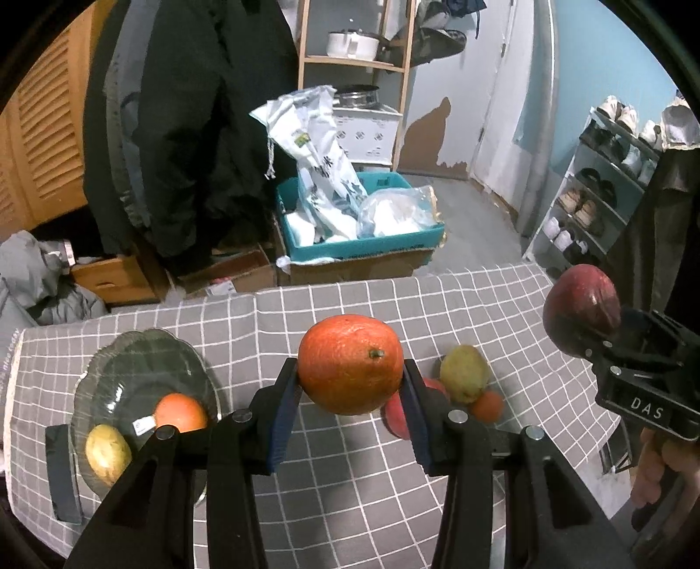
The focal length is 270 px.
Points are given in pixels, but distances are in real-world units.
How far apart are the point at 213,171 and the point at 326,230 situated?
0.30 metres

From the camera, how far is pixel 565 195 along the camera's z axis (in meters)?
0.85

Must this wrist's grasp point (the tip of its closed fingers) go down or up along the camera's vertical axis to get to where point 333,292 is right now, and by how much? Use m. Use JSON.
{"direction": "up", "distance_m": 0.039}

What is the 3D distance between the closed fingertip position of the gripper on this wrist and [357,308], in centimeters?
25.1

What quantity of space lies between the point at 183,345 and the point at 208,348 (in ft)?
0.15

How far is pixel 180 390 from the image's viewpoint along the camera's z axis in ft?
0.90

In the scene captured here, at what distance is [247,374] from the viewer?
290mm

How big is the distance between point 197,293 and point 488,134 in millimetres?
1915

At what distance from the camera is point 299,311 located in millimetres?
363

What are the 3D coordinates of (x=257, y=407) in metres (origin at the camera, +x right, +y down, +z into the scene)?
(-0.029, 0.036, 0.077)

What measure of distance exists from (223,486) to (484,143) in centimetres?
205.3

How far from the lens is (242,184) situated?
527mm

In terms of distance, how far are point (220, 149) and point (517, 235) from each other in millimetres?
1546

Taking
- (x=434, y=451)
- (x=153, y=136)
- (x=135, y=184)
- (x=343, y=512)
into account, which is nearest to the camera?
(x=434, y=451)

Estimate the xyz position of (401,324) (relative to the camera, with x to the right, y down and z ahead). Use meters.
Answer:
(0.077, 0.042, 0.382)

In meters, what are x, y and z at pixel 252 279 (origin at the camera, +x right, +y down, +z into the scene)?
(-0.259, -0.044, 0.697)

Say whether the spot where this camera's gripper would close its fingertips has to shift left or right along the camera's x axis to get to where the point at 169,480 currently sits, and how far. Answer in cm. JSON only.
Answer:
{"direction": "left", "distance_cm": 4.5}

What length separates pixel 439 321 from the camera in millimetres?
394

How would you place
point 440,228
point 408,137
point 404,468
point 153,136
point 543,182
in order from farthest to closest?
1. point 408,137
2. point 543,182
3. point 440,228
4. point 153,136
5. point 404,468

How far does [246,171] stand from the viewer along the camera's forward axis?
19.67 inches

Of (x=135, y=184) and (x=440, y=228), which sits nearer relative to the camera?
(x=135, y=184)

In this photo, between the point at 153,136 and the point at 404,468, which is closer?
the point at 404,468

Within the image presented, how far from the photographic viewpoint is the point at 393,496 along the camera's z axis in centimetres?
22.8

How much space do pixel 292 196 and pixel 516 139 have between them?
1565 millimetres

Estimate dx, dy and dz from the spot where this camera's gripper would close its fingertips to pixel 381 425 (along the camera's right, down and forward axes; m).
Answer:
(0.040, 0.118, 0.157)

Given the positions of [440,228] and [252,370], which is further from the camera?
[440,228]

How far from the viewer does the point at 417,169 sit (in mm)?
1634
